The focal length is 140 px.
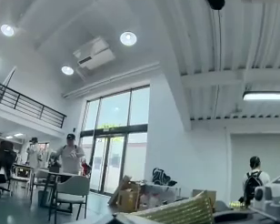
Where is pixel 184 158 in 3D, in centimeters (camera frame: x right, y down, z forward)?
(124.8, 123.3, 360.5)

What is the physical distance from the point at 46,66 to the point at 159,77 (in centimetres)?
510.2

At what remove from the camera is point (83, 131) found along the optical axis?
19.026 feet

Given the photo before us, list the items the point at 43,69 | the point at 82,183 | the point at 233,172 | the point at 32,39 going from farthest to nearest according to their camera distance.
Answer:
1. the point at 43,69
2. the point at 32,39
3. the point at 233,172
4. the point at 82,183

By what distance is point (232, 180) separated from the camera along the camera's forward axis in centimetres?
291.2

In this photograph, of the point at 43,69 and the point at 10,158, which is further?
the point at 43,69

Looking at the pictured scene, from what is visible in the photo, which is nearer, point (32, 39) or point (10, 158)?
point (10, 158)

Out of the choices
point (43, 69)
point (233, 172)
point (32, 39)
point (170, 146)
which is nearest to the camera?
point (233, 172)

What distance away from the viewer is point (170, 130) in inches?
162.07

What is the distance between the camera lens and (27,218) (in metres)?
1.082

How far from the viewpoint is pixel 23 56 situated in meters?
4.611

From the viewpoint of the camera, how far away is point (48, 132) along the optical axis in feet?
17.260

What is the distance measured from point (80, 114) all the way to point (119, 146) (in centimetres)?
262.0

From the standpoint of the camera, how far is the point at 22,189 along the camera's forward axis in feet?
7.799

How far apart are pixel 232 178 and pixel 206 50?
9.801ft

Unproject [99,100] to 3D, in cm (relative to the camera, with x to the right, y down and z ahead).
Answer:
(-184.6, -57.2, 626.3)

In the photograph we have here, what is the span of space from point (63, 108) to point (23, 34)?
12.680 ft

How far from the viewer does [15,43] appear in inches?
163.12

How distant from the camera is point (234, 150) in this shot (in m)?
3.243

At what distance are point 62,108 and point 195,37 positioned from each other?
661.3cm

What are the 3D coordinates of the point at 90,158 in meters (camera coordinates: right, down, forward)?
(-1.986, 1.851, 5.027)

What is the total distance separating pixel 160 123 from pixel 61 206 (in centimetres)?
353.4

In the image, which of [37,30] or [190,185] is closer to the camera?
[190,185]
